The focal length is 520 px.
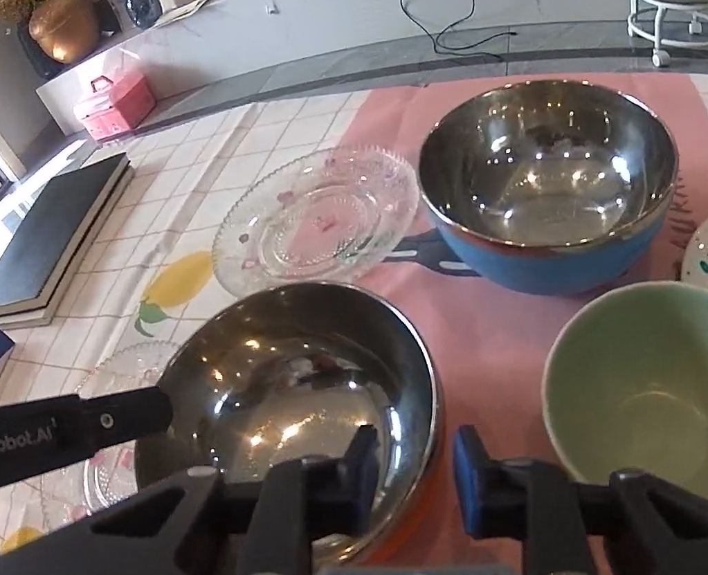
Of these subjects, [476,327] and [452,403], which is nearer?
[452,403]

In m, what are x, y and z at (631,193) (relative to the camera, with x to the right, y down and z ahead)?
(0.136, -0.049, 0.228)

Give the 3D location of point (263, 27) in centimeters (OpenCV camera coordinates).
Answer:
(-33.1, -88.6, 160.2)

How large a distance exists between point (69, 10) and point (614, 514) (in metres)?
2.433

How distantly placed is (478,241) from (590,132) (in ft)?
0.339

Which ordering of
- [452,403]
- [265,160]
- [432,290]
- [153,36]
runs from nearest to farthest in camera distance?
[452,403], [432,290], [265,160], [153,36]

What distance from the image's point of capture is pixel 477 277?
28.8 centimetres

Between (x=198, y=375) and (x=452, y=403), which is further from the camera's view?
(x=452, y=403)

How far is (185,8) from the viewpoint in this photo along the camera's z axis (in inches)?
65.13

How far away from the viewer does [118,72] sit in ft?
6.059

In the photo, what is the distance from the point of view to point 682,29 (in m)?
1.086

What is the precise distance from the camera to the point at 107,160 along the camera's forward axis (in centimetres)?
54.4

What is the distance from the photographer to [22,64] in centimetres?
201.4

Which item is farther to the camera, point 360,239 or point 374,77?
point 374,77

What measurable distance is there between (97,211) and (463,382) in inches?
16.84

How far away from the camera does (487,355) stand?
254 millimetres

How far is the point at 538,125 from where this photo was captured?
0.261 meters

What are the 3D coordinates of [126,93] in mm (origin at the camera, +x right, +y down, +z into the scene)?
(-901, -753, 1791)

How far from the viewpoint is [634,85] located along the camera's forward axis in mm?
364

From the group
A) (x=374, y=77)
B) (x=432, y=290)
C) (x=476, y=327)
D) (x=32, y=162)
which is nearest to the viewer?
(x=476, y=327)

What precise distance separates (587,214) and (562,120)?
56 millimetres

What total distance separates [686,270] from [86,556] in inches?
10.72

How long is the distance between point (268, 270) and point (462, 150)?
154mm
